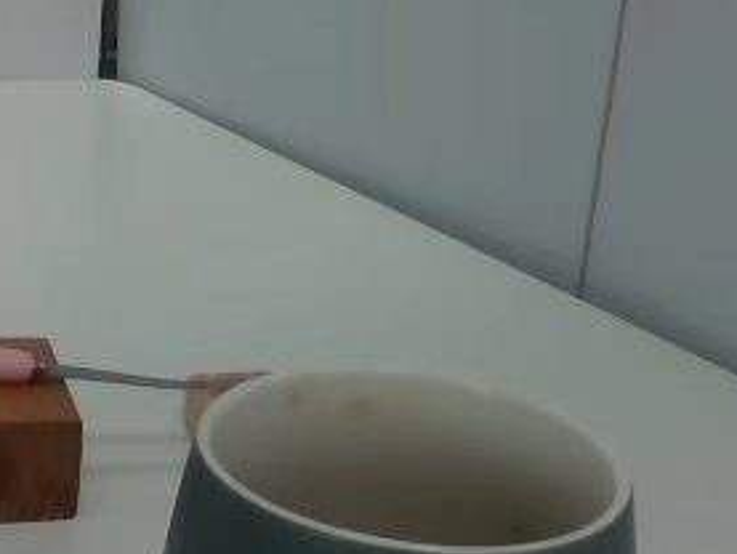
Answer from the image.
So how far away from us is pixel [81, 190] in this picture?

72.9 centimeters

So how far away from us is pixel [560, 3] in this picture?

66.1 centimeters

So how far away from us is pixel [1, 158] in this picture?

76.6 centimeters

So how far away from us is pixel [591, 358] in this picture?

60.2 centimeters

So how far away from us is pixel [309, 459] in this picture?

31.6 centimeters

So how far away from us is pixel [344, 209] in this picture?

75.2 centimeters

